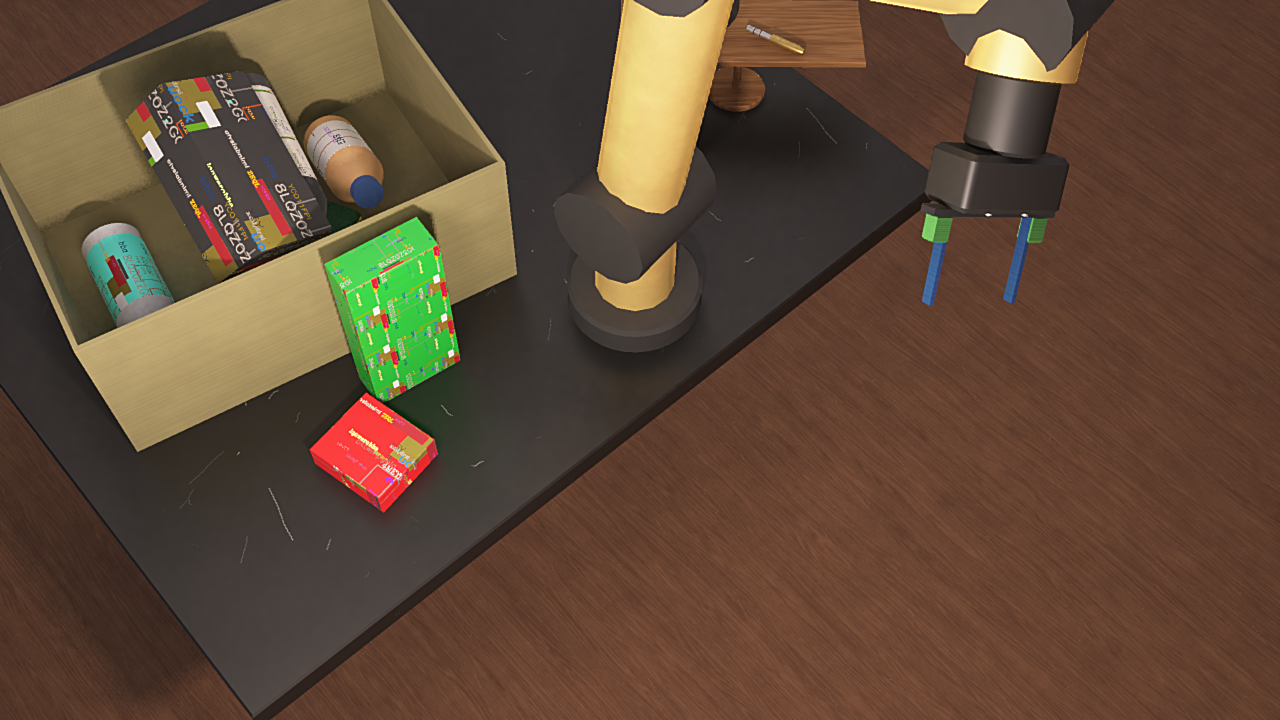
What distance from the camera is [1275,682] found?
1.796m

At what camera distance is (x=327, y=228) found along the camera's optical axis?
121.7 centimetres

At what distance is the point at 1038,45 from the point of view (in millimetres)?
887

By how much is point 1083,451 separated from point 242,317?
1.318 metres

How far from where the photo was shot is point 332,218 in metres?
1.328

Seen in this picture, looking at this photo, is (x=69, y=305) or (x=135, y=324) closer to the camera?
(x=135, y=324)

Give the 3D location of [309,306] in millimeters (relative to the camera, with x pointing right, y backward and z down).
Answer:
(-301, -1205, -49)

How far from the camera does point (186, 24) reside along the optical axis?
1532 mm

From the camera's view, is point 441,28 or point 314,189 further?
point 441,28

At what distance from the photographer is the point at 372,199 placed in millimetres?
1298

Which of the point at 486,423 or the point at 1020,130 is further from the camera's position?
the point at 486,423

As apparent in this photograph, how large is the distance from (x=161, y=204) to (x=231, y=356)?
277 mm

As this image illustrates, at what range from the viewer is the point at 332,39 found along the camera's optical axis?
137.9 cm

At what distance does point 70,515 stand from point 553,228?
97.2 centimetres

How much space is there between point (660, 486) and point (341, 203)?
742 millimetres

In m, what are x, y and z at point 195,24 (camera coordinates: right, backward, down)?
(-0.515, -1.532, -0.389)

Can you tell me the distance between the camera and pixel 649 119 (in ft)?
3.401
